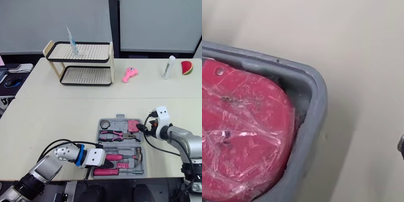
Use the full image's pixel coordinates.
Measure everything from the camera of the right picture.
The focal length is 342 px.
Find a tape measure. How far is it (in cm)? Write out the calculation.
Position in the image: (234, 141)
Endpoints: (205, 200), (256, 74)
Apparent span = sqrt((256 - 205)^2 + (200 - 74)^2) = 136 px
Actual span: about 5.7 cm
Distance from the camera = focal length * actual span / apparent span = 342 * 5.7 / 136 = 14.3 cm
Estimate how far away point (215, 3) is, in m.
0.20
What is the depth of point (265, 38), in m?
0.17
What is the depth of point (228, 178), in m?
0.14
